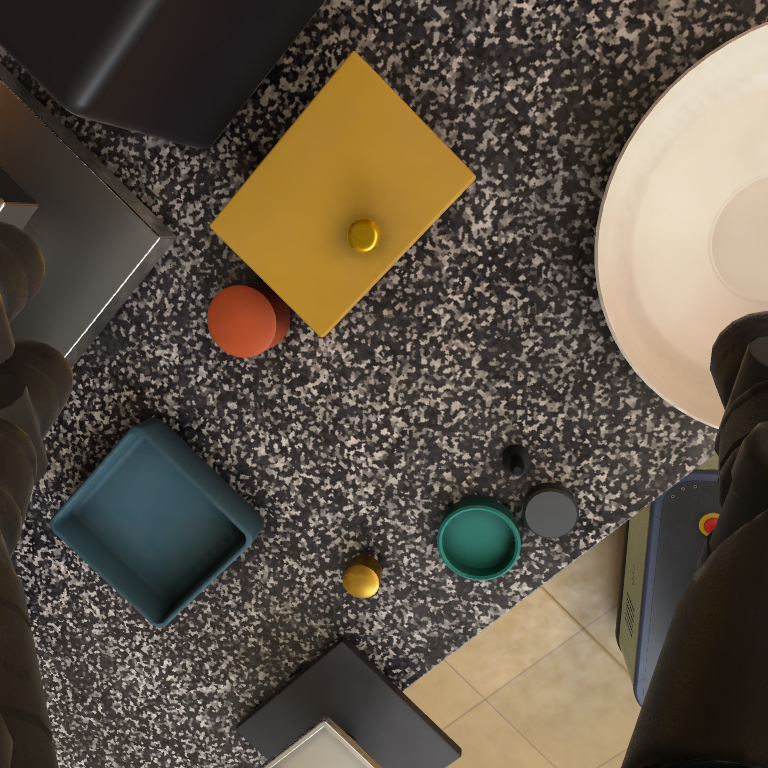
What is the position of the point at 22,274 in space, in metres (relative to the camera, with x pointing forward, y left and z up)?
(0.137, 0.079, 0.024)

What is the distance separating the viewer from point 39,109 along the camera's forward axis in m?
0.49

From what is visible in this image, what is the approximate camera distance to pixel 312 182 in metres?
0.42

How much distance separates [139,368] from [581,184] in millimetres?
389

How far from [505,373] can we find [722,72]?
0.790 feet

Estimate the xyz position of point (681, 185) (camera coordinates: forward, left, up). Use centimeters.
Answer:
(42.6, -20.3, 13.5)

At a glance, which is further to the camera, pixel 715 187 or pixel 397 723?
pixel 397 723

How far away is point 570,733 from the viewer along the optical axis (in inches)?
63.56

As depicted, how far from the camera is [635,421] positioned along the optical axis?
48.5cm

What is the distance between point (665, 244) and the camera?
437 millimetres

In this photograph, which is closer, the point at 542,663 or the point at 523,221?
the point at 523,221

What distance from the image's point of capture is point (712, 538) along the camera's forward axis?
0.10 m

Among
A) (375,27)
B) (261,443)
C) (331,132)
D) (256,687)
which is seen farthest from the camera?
(256,687)

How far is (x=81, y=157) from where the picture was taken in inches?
18.93

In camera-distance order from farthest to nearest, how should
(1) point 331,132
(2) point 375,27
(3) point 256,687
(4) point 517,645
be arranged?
(4) point 517,645 > (3) point 256,687 > (2) point 375,27 > (1) point 331,132

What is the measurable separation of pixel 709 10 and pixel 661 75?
0.152ft

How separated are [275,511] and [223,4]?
0.39m

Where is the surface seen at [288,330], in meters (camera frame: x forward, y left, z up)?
(0.513, 0.078, 0.044)

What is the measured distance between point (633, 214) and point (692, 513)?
2.984 ft

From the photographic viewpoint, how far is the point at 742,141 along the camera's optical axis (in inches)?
16.35

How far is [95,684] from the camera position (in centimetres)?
63.7

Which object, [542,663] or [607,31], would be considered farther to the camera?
[542,663]

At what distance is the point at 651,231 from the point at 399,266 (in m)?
0.18
